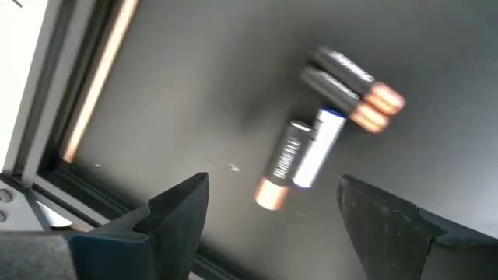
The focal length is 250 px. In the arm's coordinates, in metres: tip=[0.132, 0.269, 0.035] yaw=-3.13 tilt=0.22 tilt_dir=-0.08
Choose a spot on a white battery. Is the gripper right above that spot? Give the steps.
White battery: pixel (329, 123)
Where the gripper would land: (279, 168)
Offset right in the picture ≈ 0.022 m
Offset up in the picture ≈ 0.024 m
Picture right, in the arm's axes = (cos(yaw), sin(yaw)) = (cos(-3.13), sin(-3.13)) = (-1.000, -0.012)
Picture up, in the arm's axes = (-sin(yaw), cos(yaw)) = (0.012, -1.000)
Move = offset right · picture right + offset up · picture up = 0.022 · (-1.000, -0.012) + 0.024 · (0.012, -1.000) = (-0.022, -0.024) m
New position = tip + move = (0.132, 0.269) + (-0.022, -0.024) = (0.110, 0.245) m
Distance to move = √((-0.022)² + (-0.024)²) = 0.033 m
Lined up (within 0.02 m)? 0.033 ≥ 0.02, so no
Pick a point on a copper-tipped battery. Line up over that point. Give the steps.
Copper-tipped battery: pixel (272, 191)
Where the gripper would land: (279, 168)
Offset right in the picture ≈ -0.003 m
Offset up in the picture ≈ -0.013 m
Picture right, in the arm's axes = (cos(yaw), sin(yaw)) = (cos(-3.13), sin(-3.13)) = (-1.000, -0.012)
Picture up, in the arm's axes = (-sin(yaw), cos(yaw)) = (0.012, -1.000)
Move = offset right · picture right + offset up · picture up = -0.003 · (-1.000, -0.012) + (-0.013) · (0.012, -1.000) = (0.003, 0.013) m
New position = tip + move = (0.132, 0.269) + (0.003, 0.013) = (0.135, 0.282) m
Distance to move = √(0.003² + 0.013²) = 0.013 m
Lined up before the move (within 0.02 m)? 0.013 < 0.02, so yes
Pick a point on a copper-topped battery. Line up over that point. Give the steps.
Copper-topped battery: pixel (343, 98)
Where the gripper would land: (279, 168)
Offset right in the picture ≈ 0.027 m
Offset up in the picture ≈ 0.037 m
Picture right, in the arm's axes = (cos(yaw), sin(yaw)) = (cos(-3.13), sin(-3.13)) = (-1.000, -0.012)
Picture up, in the arm's axes = (-sin(yaw), cos(yaw)) = (0.012, -1.000)
Move = offset right · picture right + offset up · picture up = 0.027 · (-1.000, -0.012) + 0.037 · (0.012, -1.000) = (-0.027, -0.037) m
New position = tip + move = (0.132, 0.269) + (-0.027, -0.037) = (0.105, 0.232) m
Distance to move = √((-0.027)² + (-0.037)²) = 0.046 m
Lined up before the move (within 0.02 m)? 0.046 ≥ 0.02, so no
